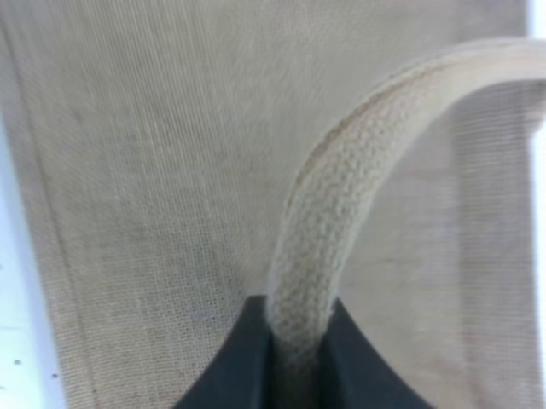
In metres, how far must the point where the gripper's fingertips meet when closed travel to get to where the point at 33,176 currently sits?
0.10

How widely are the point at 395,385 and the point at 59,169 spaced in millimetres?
122

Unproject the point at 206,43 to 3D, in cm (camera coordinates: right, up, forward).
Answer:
(-2.2, 5.0, 15.8)

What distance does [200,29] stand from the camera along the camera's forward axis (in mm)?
158

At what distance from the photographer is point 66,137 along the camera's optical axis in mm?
159

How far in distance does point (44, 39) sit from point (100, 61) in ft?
0.06

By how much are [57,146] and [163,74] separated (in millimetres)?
39

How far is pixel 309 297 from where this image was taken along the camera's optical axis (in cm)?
9.9

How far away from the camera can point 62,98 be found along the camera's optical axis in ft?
0.52

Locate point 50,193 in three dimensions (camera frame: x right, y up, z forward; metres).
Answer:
(-0.070, 0.004, 0.161)

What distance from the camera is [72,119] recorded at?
158mm

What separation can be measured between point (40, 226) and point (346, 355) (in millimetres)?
112

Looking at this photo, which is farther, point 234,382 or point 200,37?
point 200,37

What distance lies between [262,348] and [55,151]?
0.10 metres

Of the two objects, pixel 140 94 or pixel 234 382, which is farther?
pixel 140 94

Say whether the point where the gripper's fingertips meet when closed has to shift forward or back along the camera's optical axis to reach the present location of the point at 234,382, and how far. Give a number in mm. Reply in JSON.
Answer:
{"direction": "back", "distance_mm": 39}

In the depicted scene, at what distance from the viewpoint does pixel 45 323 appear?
163mm

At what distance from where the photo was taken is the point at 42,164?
0.524 ft

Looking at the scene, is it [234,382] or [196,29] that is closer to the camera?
[234,382]

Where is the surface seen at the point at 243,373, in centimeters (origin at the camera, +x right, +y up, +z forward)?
(-0.6, -2.8, 8.7)

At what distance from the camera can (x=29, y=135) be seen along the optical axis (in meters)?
0.16

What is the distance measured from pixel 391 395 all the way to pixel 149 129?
112 mm

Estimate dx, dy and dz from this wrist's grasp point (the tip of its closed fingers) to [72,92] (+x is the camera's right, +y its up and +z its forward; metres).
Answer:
(-0.065, 0.065, 0.034)

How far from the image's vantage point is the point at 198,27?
15.8 cm
